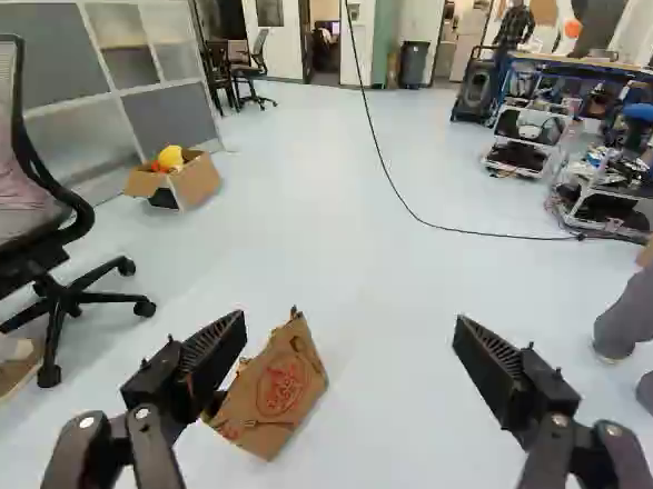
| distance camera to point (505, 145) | 275 centimeters |
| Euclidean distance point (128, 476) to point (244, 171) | 232 centimeters |
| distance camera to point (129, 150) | 222 centimeters |
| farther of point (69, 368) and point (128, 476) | point (69, 368) |
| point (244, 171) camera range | 263 centimeters |
